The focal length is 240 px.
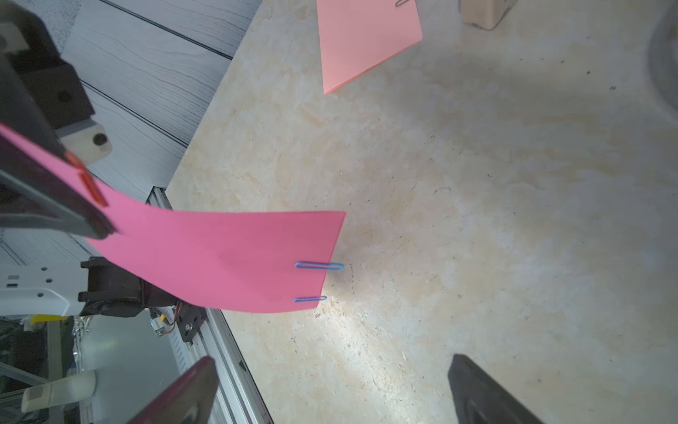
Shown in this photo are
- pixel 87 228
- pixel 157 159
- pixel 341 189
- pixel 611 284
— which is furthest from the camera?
pixel 157 159

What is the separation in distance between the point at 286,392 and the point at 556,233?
0.340 meters

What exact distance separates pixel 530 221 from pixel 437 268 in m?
0.087

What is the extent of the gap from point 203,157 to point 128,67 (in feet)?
0.639

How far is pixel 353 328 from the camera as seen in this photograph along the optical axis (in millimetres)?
279

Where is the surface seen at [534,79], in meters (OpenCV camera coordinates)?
(0.188, -0.128, 0.223)

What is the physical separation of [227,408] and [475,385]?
412 mm

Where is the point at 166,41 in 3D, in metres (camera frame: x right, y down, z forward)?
(-0.331, -0.337, 0.467)

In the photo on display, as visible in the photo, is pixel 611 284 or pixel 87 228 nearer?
pixel 87 228

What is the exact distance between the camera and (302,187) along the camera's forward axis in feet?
1.166

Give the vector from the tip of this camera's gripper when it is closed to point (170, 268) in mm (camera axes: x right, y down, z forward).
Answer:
(-69, -34, 4)

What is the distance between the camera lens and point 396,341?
252mm

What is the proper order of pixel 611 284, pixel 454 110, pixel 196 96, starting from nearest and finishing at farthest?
pixel 611 284
pixel 454 110
pixel 196 96

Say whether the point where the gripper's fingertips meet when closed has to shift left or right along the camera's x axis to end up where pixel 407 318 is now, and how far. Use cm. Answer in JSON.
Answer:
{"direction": "right", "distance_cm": 7.5}

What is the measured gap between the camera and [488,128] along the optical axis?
23.7 cm

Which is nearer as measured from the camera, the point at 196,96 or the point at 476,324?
the point at 476,324

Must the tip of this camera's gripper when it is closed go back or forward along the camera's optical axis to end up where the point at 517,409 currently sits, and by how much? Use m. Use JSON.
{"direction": "back", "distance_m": 0.029}

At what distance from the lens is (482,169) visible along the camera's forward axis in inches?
9.22

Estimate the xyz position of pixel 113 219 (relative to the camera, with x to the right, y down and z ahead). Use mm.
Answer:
(-81, -2, 87)

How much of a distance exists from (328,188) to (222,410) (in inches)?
13.89

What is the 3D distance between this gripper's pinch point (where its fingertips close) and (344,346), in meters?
0.205

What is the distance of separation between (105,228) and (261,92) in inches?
17.01

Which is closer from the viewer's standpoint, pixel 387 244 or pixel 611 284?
pixel 611 284

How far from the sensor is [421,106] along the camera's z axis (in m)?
0.278

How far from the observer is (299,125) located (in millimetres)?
379

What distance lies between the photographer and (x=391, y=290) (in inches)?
10.35

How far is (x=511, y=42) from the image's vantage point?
0.783ft
